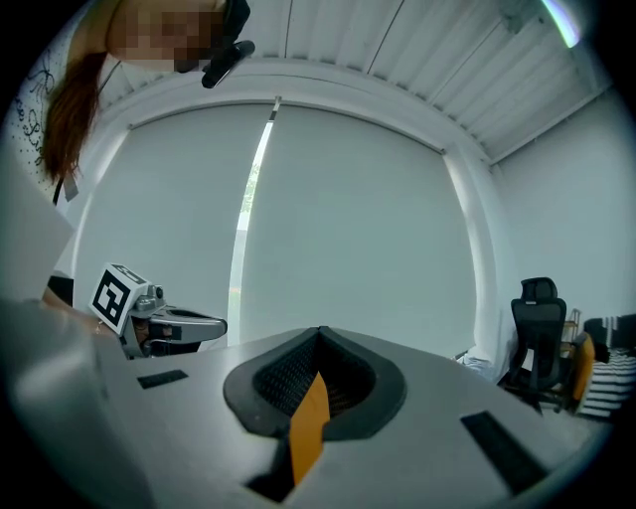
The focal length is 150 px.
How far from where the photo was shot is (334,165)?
2.877 feet

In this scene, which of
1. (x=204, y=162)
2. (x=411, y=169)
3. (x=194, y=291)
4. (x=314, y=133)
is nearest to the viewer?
(x=194, y=291)

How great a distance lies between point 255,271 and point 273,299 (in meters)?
0.16

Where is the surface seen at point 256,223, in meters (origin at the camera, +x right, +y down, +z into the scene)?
(-0.319, -0.152, 0.718)

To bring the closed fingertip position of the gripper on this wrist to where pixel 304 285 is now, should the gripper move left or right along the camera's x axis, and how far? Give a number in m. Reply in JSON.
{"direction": "left", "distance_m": 0.066}

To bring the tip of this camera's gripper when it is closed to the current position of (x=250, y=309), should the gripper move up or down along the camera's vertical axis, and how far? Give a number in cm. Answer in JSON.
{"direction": "down", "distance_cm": 20.9}

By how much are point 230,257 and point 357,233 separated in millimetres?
666

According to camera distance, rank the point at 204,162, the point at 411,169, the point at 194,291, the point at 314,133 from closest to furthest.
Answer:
1. the point at 194,291
2. the point at 204,162
3. the point at 314,133
4. the point at 411,169

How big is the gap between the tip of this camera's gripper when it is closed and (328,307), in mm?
632

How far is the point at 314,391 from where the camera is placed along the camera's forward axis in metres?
0.36

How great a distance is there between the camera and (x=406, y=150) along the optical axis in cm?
107.2

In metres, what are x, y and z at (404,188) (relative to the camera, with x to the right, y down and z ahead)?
(0.618, -0.472, 0.955)

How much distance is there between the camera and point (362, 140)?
3.225 ft

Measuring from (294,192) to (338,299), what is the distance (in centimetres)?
61.5

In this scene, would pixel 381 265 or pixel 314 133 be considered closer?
pixel 381 265

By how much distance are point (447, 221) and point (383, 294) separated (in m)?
0.87

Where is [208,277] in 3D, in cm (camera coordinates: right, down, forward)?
(-53.0, 11.7, 61.2)

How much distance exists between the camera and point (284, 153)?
83.0 cm

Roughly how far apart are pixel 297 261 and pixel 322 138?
886 millimetres

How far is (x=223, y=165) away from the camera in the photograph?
72.6 centimetres

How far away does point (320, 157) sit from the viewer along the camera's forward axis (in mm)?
871

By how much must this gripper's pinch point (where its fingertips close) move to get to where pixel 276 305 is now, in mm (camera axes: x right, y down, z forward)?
(-193, 191, 555)

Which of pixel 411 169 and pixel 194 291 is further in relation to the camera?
pixel 411 169

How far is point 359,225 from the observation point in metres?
0.82

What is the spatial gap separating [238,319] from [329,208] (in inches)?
28.74

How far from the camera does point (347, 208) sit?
2.717ft

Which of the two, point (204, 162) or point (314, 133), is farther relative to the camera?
point (314, 133)
